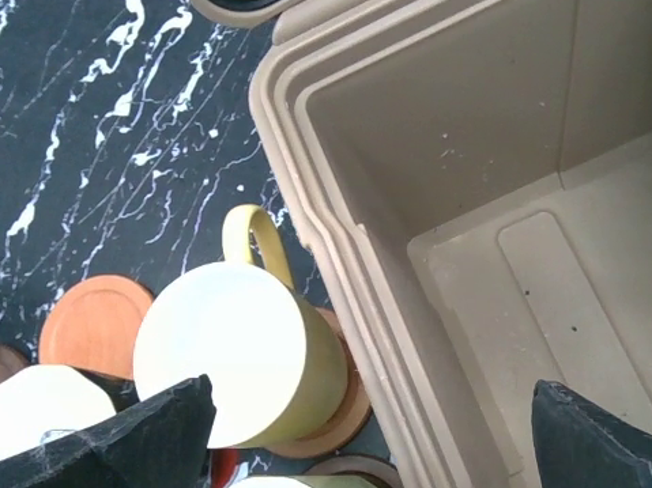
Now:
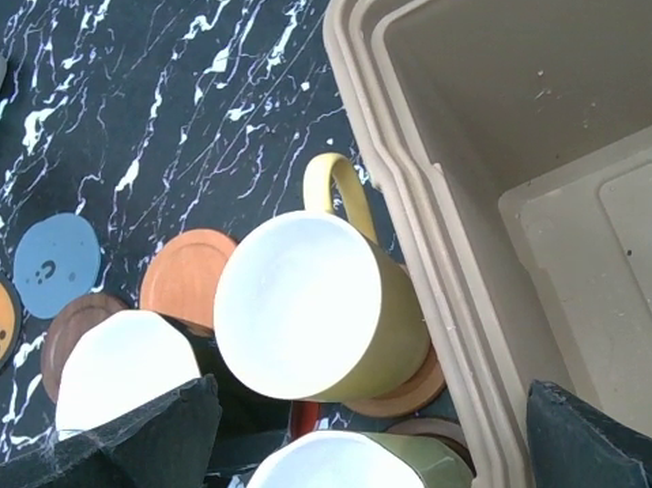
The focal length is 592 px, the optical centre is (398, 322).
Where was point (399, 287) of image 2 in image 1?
[319, 330]
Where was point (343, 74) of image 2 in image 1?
[270, 138]
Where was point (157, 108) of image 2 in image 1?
[54, 150]
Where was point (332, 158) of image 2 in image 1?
[250, 210]
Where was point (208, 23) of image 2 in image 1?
[109, 67]
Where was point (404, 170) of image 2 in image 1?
[332, 231]
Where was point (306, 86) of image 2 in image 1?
[215, 133]
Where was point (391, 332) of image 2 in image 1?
[315, 373]
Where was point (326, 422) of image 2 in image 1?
[245, 467]
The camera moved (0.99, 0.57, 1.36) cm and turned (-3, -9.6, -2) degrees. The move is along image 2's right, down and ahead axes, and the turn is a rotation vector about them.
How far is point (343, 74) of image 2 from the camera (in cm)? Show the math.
Match in image 1: (270, 138)
Lens distortion: small
With the camera's turn undone = (270, 138) rotated by (3, 9.6, 2) degrees = (377, 105)
Shift in x = 377 - 343 = 34 px
Pixels from centre = 377 - 398 = -21 px
Depth = (focal length * move right - pixels from centre * move ahead) / shift = (592 * 0.99 - (-21) * 1.36) / 34 = (586.08 - (-28.56)) / 34 = 614.64 / 34 = 18.1 cm
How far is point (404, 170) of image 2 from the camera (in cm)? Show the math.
Match in image 1: (332, 231)
Lens distortion: small
With the camera's turn undone = (332, 231) rotated by (3, 9.6, 2) degrees = (435, 199)
Shift in x = 435 - 404 = 31 px
Pixels from centre = 435 - 398 = 37 px
Depth = (focal length * move right - pixels from centre * move ahead) / shift = (592 * 0.99 - 37 * 1.36) / 31 = (586.08 - 50.32) / 31 = 535.76 / 31 = 17.3 cm
